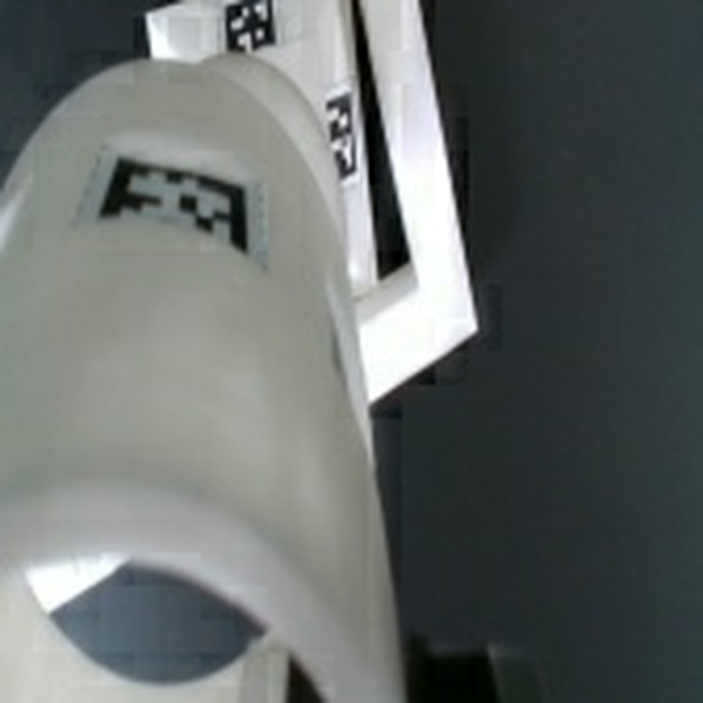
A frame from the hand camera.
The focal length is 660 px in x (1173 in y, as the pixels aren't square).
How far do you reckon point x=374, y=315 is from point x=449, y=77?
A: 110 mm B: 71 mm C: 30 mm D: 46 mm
B
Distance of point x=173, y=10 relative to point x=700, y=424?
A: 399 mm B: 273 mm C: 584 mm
B
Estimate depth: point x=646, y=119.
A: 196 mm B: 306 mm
B
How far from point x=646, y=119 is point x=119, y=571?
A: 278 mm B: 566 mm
A
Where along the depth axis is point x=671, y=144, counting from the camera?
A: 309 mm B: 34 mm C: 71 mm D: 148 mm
A
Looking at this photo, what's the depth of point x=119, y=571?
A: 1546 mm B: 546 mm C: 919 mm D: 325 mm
D
